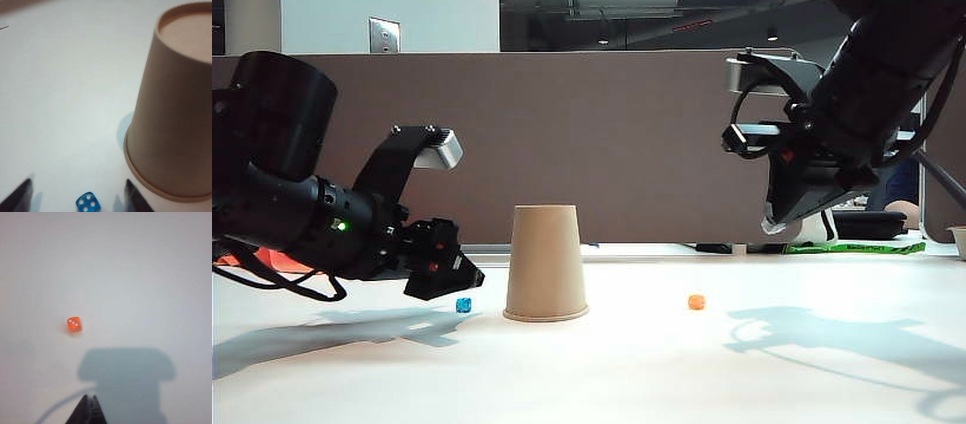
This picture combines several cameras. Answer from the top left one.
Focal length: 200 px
1. If the hand keeps moving straight where it points, how far until the fingertips are level with the blue die at x=88, y=204?
0.008 meters.
2. how far left right up down to get on the blue die at x=88, y=204
A: 0.004 meters to the right and 0.025 meters down B: 0.004 meters to the right and 0.025 meters up
A
